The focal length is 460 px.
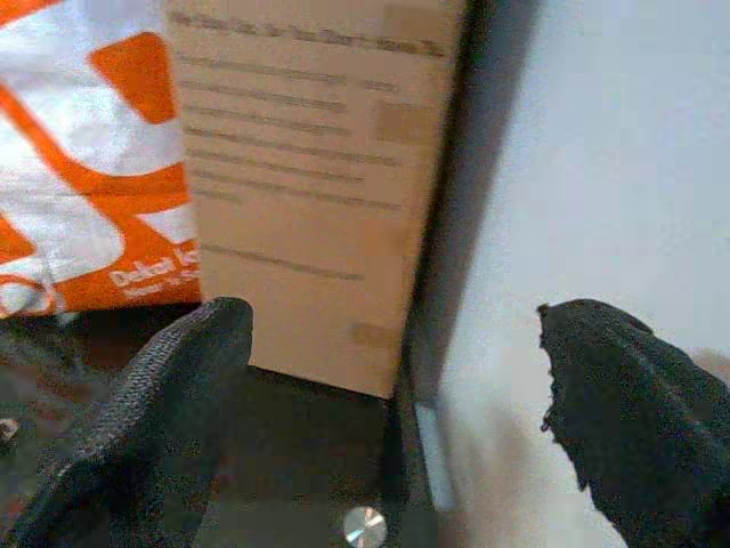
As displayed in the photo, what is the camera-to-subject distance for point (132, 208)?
37.6cm

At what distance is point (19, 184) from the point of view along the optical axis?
1.176ft

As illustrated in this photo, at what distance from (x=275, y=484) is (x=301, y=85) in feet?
0.889

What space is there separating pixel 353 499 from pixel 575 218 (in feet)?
0.815

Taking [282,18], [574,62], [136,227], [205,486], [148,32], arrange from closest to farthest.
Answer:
[205,486], [574,62], [282,18], [148,32], [136,227]

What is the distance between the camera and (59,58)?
313 mm

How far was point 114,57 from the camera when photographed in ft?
1.038

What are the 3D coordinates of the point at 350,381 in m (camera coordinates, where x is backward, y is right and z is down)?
(-0.392, -0.012, 0.096)

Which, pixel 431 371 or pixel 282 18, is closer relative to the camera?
pixel 282 18

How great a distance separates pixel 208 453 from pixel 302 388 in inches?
13.22

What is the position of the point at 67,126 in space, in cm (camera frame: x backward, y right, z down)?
(-33.7, -21.8, -10.5)

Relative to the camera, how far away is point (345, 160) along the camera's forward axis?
287mm

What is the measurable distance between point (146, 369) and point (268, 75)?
0.796 ft

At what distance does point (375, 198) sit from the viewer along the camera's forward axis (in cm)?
29.7

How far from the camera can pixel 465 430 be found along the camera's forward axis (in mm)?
330

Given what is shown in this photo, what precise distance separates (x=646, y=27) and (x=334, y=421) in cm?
32.8

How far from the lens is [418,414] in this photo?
0.401 metres

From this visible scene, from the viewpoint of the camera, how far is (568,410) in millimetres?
93

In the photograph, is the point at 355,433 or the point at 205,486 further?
the point at 355,433

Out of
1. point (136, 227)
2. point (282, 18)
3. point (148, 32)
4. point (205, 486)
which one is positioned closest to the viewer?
point (205, 486)

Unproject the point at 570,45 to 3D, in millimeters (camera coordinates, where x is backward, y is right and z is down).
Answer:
(-210, 95, -103)

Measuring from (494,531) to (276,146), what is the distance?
0.890 feet

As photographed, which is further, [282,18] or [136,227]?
[136,227]
